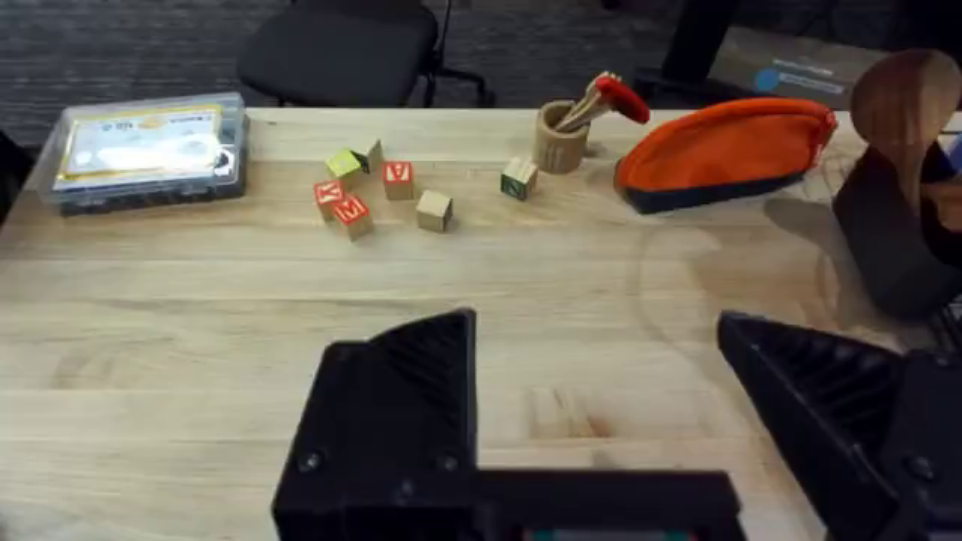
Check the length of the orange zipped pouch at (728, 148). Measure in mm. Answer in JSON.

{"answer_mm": 231}

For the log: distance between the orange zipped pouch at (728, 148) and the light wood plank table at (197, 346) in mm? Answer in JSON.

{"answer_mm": 569}

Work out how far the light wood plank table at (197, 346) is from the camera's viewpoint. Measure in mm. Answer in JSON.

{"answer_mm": 522}

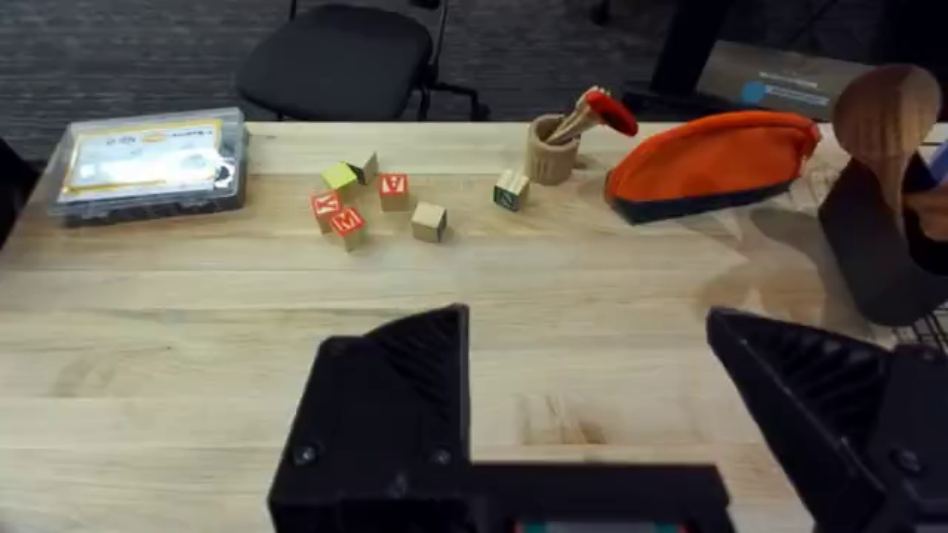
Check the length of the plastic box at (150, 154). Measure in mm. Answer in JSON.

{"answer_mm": 223}

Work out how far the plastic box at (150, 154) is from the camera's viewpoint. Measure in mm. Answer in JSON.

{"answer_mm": 615}

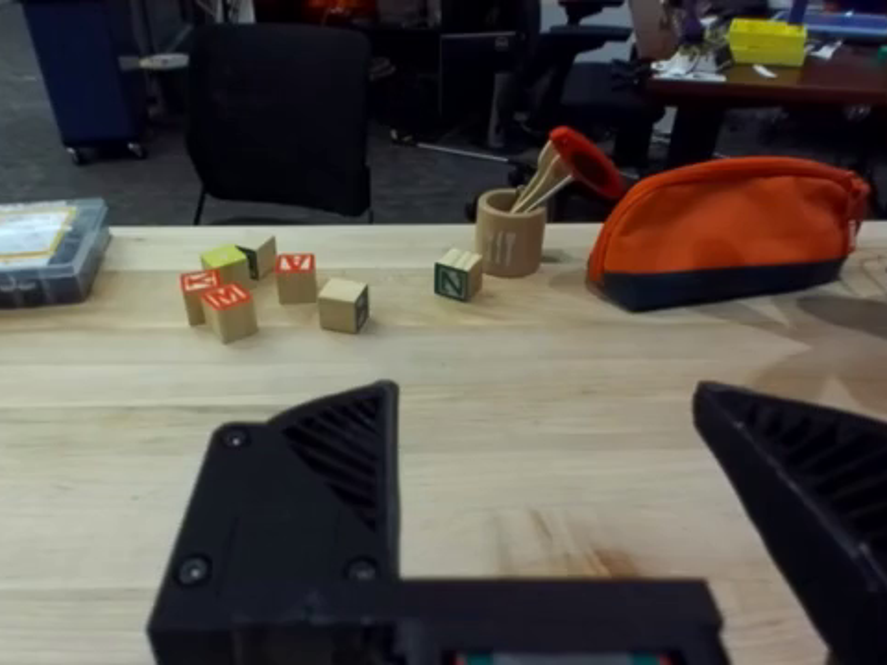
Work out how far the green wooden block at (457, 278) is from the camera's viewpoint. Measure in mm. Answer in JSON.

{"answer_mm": 542}

